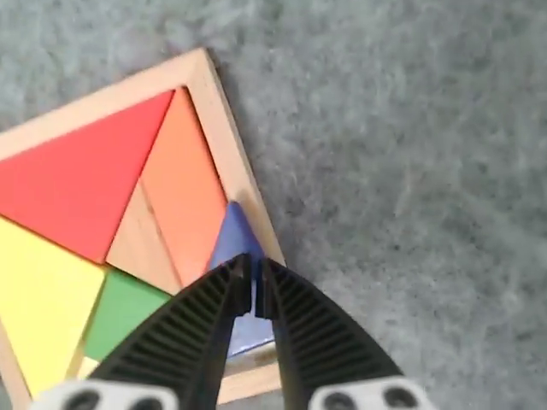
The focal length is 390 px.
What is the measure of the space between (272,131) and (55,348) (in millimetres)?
125

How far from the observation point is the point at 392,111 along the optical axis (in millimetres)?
131

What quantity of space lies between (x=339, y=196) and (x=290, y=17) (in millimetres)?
64

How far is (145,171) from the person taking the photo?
147 mm

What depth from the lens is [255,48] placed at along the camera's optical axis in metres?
0.138

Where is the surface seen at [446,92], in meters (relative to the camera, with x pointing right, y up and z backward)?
(0.058, 0.036, -0.128)

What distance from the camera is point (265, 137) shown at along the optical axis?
0.140m

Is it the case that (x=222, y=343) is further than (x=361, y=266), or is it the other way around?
(x=361, y=266)

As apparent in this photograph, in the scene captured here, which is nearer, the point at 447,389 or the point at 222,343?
the point at 222,343

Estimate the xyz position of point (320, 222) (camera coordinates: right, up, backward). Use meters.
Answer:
(0.018, -0.008, -0.140)

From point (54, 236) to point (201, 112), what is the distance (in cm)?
7.9

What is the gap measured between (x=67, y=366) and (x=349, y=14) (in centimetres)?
17.3

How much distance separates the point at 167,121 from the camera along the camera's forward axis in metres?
0.143

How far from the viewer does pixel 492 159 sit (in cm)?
12.7

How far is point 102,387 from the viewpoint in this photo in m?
0.073

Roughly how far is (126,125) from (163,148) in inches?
0.67

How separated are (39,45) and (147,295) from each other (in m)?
0.107

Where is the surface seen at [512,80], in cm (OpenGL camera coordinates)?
(7.7, 3.8, -12.4)

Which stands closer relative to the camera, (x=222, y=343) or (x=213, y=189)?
(x=222, y=343)

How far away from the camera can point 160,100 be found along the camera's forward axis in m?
0.143

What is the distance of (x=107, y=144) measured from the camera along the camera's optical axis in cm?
14.9
